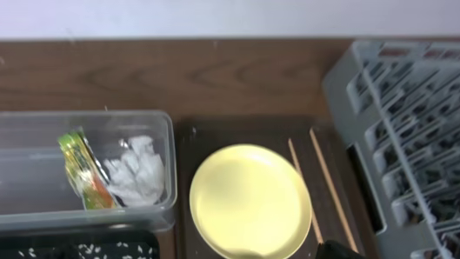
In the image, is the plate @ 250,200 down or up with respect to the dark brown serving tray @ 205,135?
down
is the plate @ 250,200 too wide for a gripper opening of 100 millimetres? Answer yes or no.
yes
